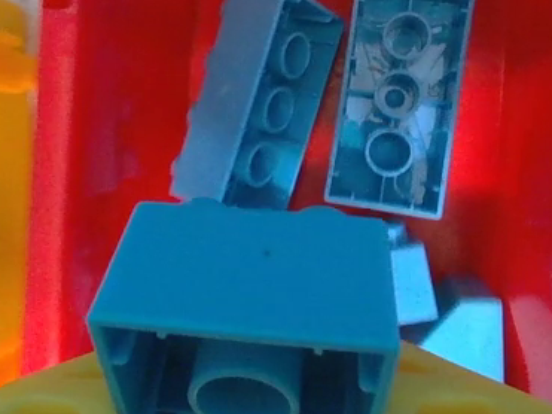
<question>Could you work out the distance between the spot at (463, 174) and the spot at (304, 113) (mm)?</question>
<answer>About 52 mm.</answer>
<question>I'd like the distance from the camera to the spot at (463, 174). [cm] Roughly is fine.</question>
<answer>I'd say 18 cm.</answer>
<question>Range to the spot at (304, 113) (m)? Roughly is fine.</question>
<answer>Depth: 0.17 m.</answer>
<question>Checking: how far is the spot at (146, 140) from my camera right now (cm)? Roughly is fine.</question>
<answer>Somewhere near 15 cm.</answer>
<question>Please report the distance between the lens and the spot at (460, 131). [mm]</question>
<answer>I'd say 178 mm.</answer>
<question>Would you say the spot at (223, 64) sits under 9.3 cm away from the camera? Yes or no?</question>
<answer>No.</answer>
